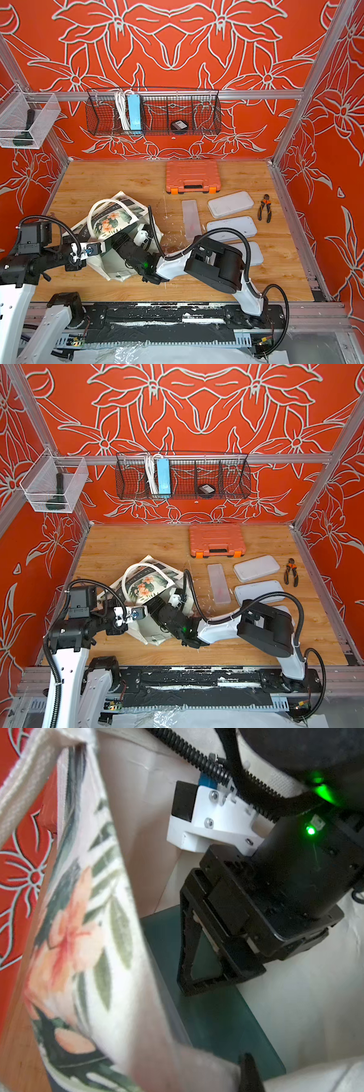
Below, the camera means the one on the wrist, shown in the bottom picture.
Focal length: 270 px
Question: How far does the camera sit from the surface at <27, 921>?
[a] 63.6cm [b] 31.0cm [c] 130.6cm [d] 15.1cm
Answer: [a]

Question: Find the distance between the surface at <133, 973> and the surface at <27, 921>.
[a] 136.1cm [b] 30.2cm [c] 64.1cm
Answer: [c]

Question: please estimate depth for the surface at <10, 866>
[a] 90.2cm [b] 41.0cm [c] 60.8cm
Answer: [c]

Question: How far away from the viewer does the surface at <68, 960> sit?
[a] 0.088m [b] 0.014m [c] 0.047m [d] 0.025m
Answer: [a]

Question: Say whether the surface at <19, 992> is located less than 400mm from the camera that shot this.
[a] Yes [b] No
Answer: [b]

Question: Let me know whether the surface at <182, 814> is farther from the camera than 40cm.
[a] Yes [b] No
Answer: [b]

